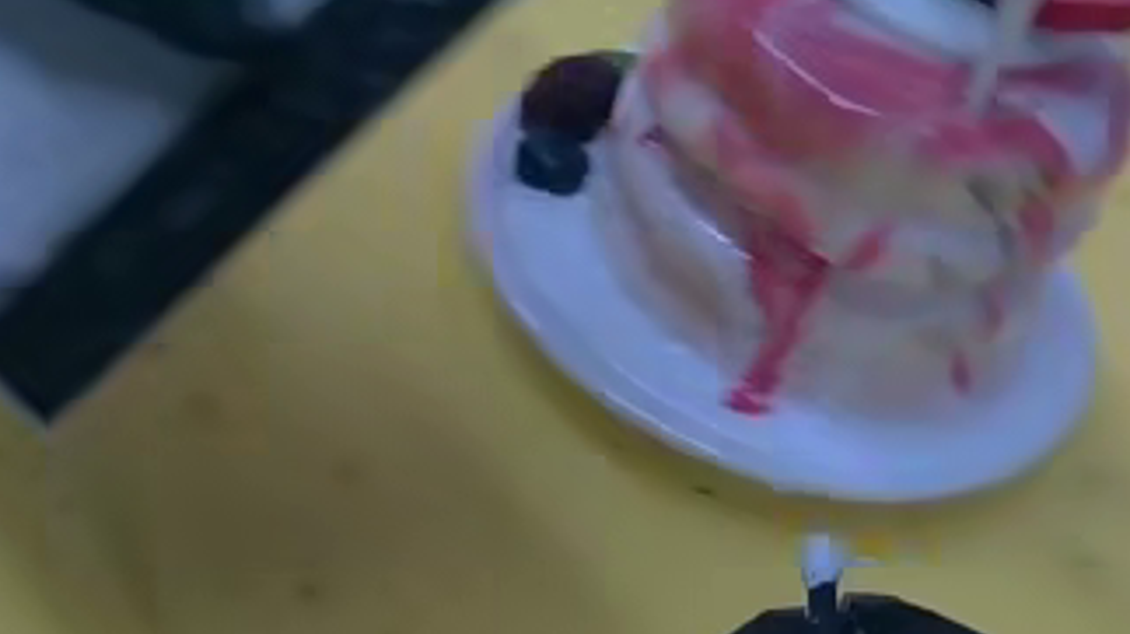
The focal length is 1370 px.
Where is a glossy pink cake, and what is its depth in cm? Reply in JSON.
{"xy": [844, 232], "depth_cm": 20.6}
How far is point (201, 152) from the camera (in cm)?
12.3
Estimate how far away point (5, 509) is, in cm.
18.9
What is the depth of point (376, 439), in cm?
21.7
